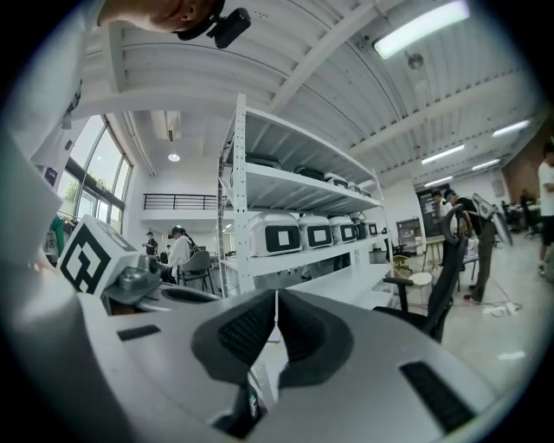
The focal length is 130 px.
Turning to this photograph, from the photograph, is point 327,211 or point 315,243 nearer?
point 315,243

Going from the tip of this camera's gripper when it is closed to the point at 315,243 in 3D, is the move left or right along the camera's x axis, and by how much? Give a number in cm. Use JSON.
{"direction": "right", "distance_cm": 26.8}

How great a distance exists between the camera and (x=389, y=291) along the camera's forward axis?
1459 millimetres

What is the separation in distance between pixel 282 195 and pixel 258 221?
321 mm

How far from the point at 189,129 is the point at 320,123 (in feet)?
13.90

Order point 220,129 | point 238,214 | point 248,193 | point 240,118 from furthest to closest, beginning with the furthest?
point 220,129
point 248,193
point 240,118
point 238,214

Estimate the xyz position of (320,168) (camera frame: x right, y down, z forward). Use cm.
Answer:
(47.3, -60.3, 135.0)

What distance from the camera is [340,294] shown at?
0.89 m

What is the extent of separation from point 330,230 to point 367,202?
0.66 m

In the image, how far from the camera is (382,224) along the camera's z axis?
13.741 feet

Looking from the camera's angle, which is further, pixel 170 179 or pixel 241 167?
pixel 170 179

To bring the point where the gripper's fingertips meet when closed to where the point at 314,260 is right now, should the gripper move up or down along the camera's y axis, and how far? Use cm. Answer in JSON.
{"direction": "down", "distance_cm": 13.4}

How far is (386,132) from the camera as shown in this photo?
170.0cm

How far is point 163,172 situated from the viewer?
4.73 meters

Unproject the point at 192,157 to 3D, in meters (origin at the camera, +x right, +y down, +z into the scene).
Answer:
(-3.808, -2.888, 4.875)

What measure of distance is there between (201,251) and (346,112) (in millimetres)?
2992

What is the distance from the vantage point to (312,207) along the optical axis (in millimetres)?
1364

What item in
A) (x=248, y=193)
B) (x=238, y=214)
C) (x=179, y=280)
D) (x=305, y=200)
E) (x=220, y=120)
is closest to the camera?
(x=238, y=214)

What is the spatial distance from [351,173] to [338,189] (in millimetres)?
843

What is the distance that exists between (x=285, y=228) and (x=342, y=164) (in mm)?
1063

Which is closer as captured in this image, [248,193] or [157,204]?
[248,193]

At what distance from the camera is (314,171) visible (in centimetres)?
96.8

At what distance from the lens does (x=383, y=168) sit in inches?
123.70

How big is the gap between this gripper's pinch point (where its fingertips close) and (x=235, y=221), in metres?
0.40

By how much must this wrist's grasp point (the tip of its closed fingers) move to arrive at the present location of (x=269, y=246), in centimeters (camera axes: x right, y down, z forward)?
(-3.8, 7.3, 58.3)

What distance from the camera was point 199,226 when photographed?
19.442 feet

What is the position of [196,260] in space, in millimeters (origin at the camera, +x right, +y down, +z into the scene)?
(-1101, 521, 1573)
